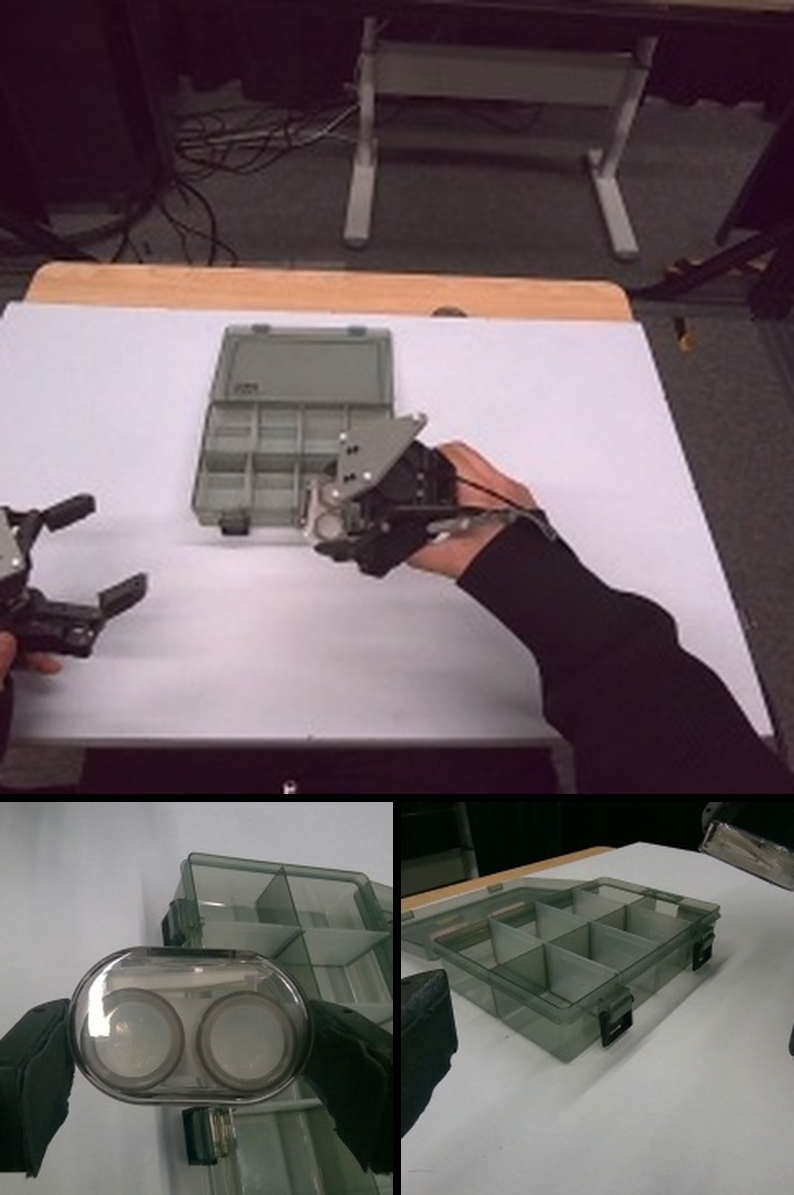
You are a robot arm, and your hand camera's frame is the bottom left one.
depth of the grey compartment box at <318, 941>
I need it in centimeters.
23.0
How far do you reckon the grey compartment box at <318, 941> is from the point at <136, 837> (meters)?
0.149
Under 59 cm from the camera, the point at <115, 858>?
Yes
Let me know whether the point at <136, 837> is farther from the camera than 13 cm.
Yes
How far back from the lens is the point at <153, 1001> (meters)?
0.085
